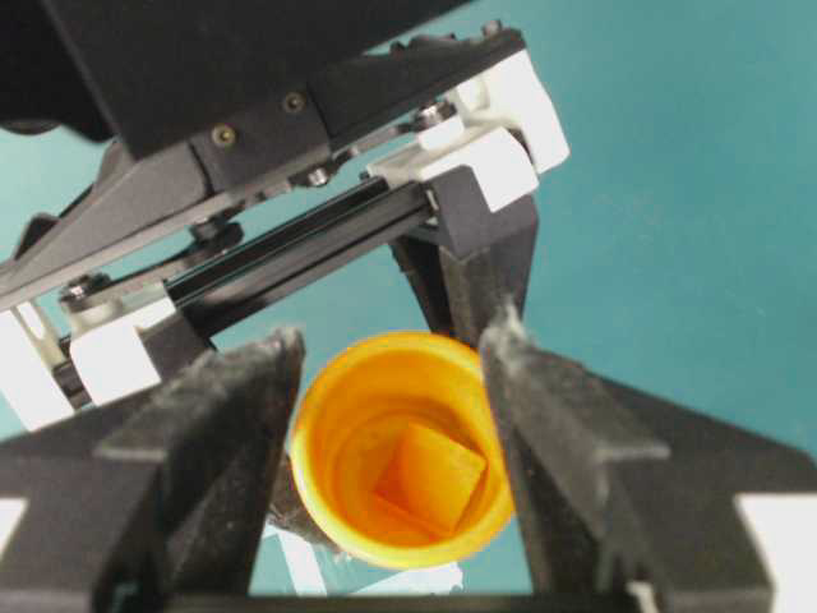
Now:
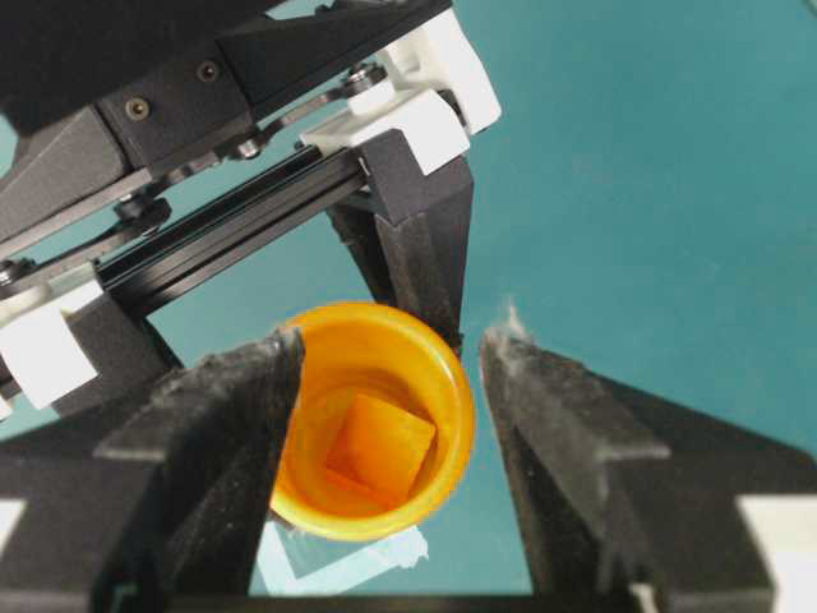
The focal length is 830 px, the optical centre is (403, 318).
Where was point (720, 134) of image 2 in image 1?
[769, 175]
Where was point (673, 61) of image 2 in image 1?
[724, 100]
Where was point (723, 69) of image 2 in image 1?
[774, 110]
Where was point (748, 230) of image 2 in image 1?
[795, 273]
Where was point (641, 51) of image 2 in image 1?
[692, 89]
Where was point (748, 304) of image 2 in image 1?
[792, 348]
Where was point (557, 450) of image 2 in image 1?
on the gripper
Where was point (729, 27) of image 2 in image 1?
[783, 68]
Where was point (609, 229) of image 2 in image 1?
[652, 265]
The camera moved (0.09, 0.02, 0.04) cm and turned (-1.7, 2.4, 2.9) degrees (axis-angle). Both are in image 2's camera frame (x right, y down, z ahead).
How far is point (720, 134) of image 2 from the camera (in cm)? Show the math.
Match in image 1: (769, 175)
Lens distortion: small
With the camera's turn undone = (769, 175) rotated by (1.7, -2.4, -2.9) degrees = (722, 135)
Disparity in x = 722 − 720 = 2 px, too small to triangulate
Depth by eye ≈ 40.9 cm
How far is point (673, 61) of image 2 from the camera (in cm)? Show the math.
Match in image 1: (724, 100)
Lens distortion: small
With the camera's turn undone = (724, 100) rotated by (1.7, -2.4, -2.9) degrees = (675, 62)
Disparity in x = 675 − 673 = 2 px, too small to triangulate
Depth by eye ≈ 42.3 cm
